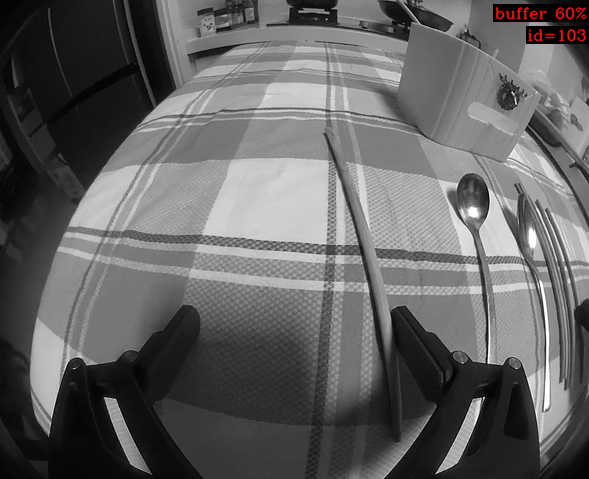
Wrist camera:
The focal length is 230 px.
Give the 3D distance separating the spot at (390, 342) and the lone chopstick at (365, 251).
5.4 centimetres
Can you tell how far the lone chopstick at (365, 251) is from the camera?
12.8 centimetres
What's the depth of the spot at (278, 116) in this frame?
21.2 centimetres
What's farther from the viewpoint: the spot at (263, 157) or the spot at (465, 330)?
The spot at (263, 157)
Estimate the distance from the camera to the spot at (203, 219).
14.4 centimetres
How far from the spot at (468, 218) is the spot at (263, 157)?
17.4 centimetres
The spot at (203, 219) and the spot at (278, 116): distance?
14.3 centimetres
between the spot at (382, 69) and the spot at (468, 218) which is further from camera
The spot at (382, 69)
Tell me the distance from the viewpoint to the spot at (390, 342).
9.9 centimetres
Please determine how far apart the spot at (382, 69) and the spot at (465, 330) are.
48.1 centimetres
